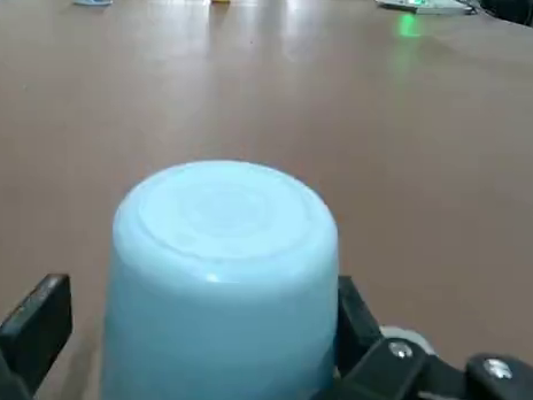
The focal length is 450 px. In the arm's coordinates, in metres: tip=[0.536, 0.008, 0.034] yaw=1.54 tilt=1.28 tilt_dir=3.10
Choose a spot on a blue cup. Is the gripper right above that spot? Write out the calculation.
Blue cup: pixel (219, 293)
Going straight down, the gripper lands at: (201, 282)
Error right in the picture ≈ 0.008 m
Error up in the picture ≈ -0.049 m
Picture right, in the arm's axes = (cos(yaw), sin(yaw)) = (cos(1.54), sin(1.54)) = (0.031, 1.000)
Picture up, in the arm's axes = (-sin(yaw), cos(yaw)) = (-1.000, 0.031)
Move = error right · picture right + error up · picture up = 0.008 · (0.031, 1.000) + (-0.049) · (-1.000, 0.031) = (0.049, 0.006) m
New position = tip + move = (0.536, 0.008) + (0.049, 0.006) = (0.585, 0.014) m
Distance to move = √(0.049² + 0.006²) = 0.049 m
Lined up (within 0.02 m)? 0.049 ≥ 0.02, so no
